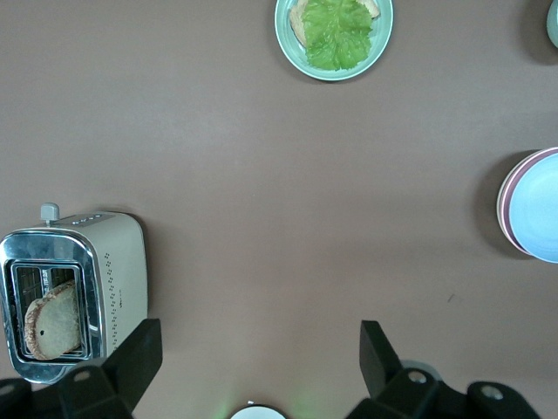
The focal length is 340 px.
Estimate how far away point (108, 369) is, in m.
0.115
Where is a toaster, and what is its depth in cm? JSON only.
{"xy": [96, 249], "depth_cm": 50.0}
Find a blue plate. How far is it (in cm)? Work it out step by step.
Pixel: (534, 204)
Opposite edges: (533, 165), (533, 255)
Size in the image = 255 - 165 = 90 px
True size: about 15.6 cm
Depth = focal length * true size / size in the image = 340 * 15.6 / 90 = 58.9 cm
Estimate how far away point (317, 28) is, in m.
0.564
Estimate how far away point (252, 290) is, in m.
0.671
